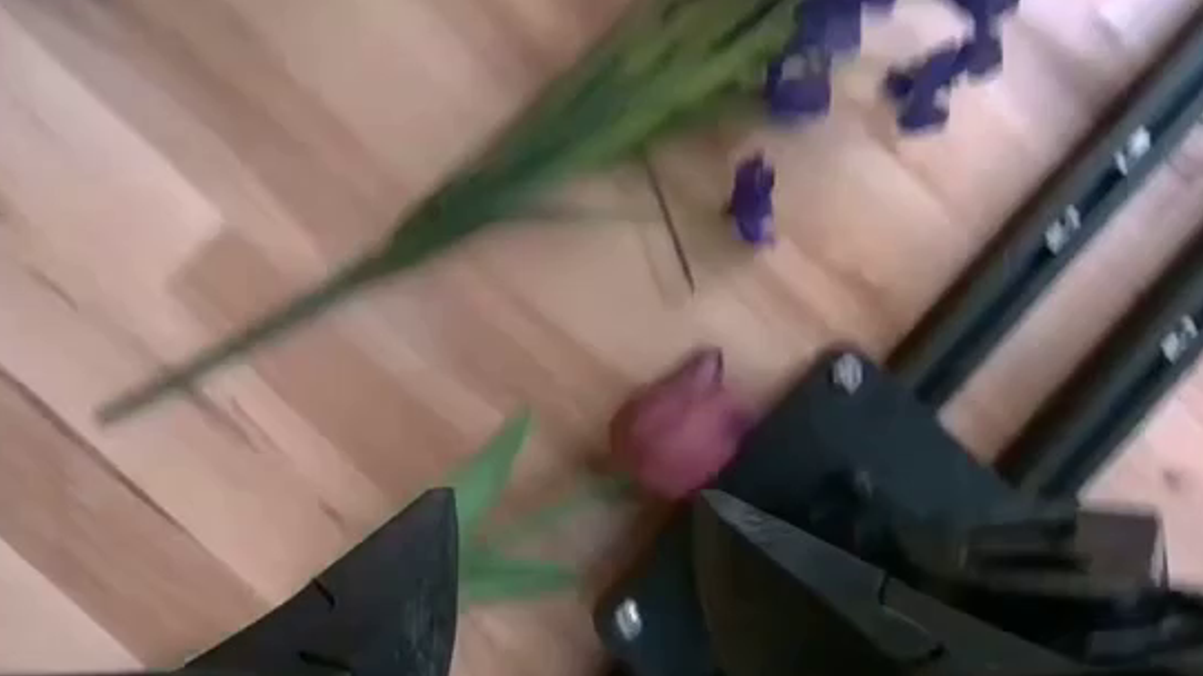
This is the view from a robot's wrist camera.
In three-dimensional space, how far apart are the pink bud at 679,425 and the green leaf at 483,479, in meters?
Approximately 0.070 m.
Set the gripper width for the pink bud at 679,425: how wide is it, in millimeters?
Approximately 41 mm.
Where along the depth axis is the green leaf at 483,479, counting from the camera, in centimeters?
Approximately 25.1 cm.
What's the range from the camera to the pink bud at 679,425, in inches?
Approximately 8.9 in.
